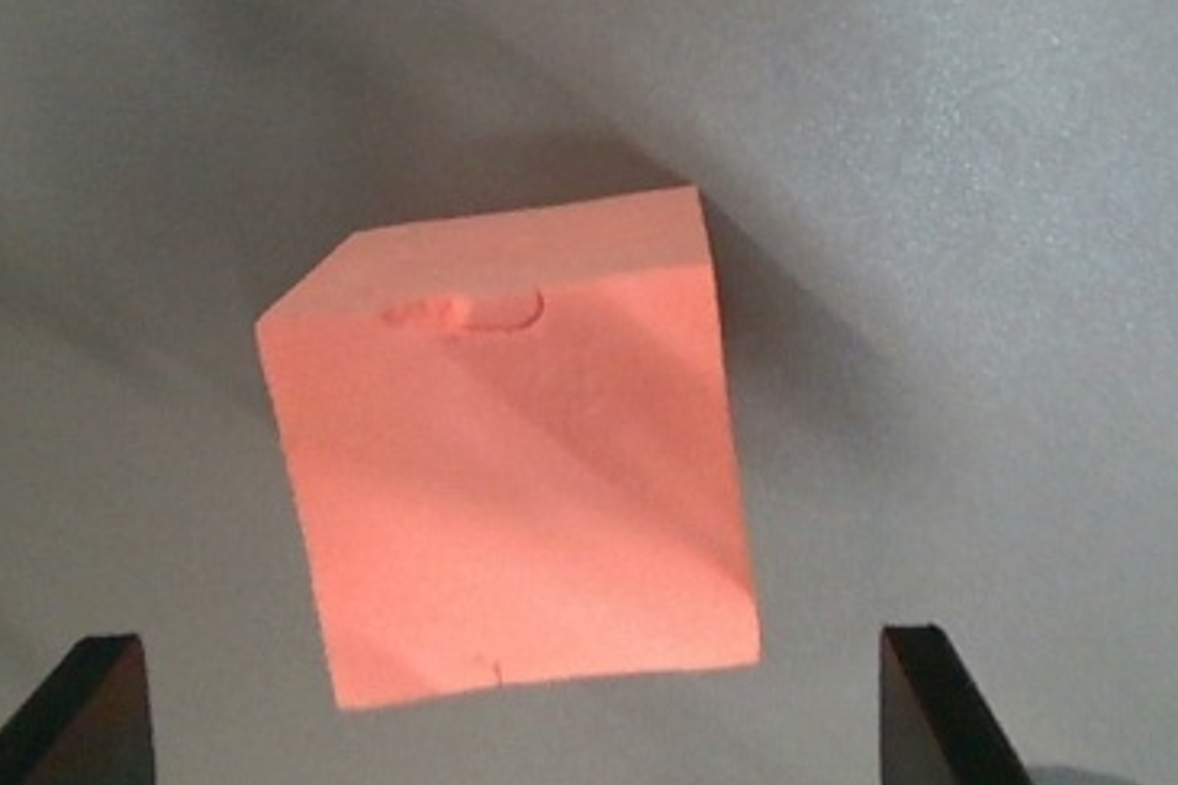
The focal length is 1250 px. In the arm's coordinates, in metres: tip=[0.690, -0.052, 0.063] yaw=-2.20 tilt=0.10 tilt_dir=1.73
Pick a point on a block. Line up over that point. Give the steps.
Block: pixel (516, 458)
Where the gripper would land: (525, 644)
Error right in the image: about -0.001 m
Error up in the image: about 0.027 m
Image right, in the arm's axes = (cos(yaw), sin(yaw)) = (cos(-2.20), sin(-2.20)) = (-0.589, -0.808)
Image up, in the arm's axes = (-sin(yaw), cos(yaw)) = (0.808, -0.589)
Move = error right * image right + error up * image up = -0.001 * (-0.589, -0.808) + 0.027 * (0.808, -0.589) = (0.022, -0.015) m
Target = tip + move = (0.690, -0.052) + (0.022, -0.015) = (0.712, -0.067) m
Length of the move = sqrt(0.022^2 + (-0.015)^2) = 0.027 m
Lined up already (within 0.02 m)? 0.027 >= 0.02, so no
